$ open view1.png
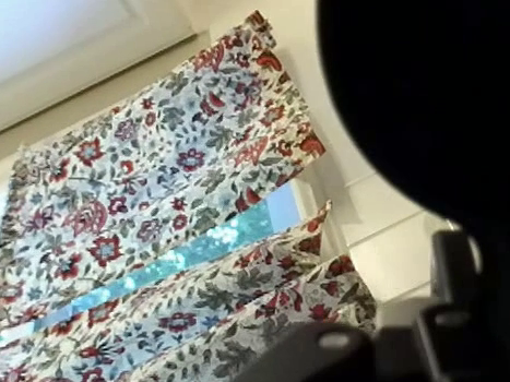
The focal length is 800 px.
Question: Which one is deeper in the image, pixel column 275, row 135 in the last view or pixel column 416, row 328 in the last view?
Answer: Pixel column 275, row 135 in the last view.

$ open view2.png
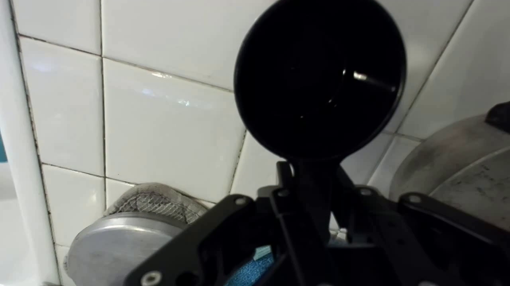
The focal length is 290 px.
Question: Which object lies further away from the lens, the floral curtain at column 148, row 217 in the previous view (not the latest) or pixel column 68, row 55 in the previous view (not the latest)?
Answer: I'd go with pixel column 68, row 55 in the previous view (not the latest).

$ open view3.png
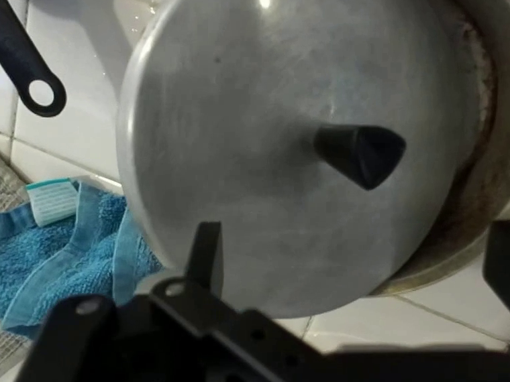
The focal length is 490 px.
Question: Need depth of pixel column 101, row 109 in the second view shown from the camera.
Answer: The camera is 22 cm from pixel column 101, row 109 in the second view shown.

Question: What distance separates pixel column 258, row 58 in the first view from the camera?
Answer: Pixel column 258, row 58 in the first view sits about 134 cm away.

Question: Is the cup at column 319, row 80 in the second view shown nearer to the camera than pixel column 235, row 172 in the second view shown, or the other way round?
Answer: Looks like the cup at column 319, row 80 in the second view shown.

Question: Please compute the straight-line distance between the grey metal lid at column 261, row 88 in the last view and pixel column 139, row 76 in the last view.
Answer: Roughly 4 cm.

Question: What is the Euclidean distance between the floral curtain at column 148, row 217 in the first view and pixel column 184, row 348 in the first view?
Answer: I'd say 34 cm.

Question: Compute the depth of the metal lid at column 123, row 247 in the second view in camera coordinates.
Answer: The camera is 26 cm from the metal lid at column 123, row 247 in the second view.

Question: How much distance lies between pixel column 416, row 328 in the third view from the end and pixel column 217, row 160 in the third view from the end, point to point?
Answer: Straight line: 111 cm.

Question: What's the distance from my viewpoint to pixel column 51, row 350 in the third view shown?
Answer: 10 cm or so.

